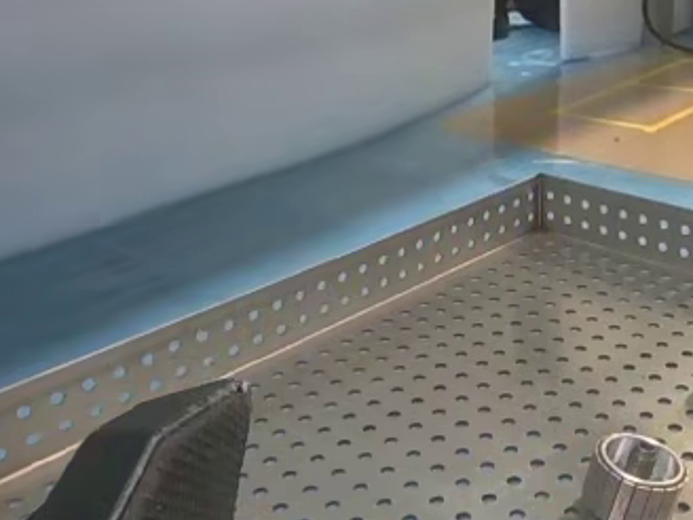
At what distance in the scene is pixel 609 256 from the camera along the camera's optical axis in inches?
20.79

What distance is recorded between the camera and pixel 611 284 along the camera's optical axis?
0.50 metres

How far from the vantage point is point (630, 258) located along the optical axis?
521 mm

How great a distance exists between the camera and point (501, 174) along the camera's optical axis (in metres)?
0.70

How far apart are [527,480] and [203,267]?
1.033 ft

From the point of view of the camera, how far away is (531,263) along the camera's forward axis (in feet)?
1.76

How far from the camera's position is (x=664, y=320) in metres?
0.45

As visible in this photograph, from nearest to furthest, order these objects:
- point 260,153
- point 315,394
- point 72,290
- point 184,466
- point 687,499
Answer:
point 184,466, point 687,499, point 315,394, point 72,290, point 260,153

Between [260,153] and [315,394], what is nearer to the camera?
[315,394]

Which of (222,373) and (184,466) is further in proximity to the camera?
(222,373)

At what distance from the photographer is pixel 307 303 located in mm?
474

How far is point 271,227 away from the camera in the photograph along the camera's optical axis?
25.40 inches

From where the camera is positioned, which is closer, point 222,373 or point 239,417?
point 239,417

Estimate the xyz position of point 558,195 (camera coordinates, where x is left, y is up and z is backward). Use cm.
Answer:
(-14.7, 4.4, -56.4)

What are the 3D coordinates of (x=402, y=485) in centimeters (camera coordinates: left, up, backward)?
(-2.5, -9.8, -35.3)

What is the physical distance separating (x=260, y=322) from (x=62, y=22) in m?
0.29

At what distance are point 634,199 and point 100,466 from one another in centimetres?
49.0

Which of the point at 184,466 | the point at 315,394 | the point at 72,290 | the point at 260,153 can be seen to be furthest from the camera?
the point at 260,153

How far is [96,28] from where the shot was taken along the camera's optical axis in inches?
24.55

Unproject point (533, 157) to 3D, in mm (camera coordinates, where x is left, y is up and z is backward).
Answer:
(-167, 91, -734)

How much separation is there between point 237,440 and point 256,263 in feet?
1.60

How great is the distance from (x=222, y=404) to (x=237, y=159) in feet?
2.13

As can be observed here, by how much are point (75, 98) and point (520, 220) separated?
33.1 centimetres
